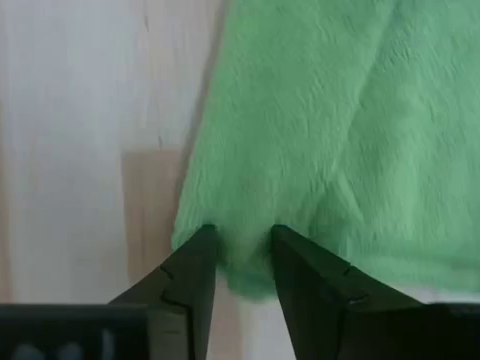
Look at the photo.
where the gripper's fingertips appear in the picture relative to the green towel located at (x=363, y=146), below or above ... Below.
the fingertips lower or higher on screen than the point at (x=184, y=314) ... Higher.
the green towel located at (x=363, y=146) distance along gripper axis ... 0.8 cm.
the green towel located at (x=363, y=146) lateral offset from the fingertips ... 3.9 cm to the right.
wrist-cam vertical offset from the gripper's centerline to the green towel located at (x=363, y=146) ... 2.9 cm up.
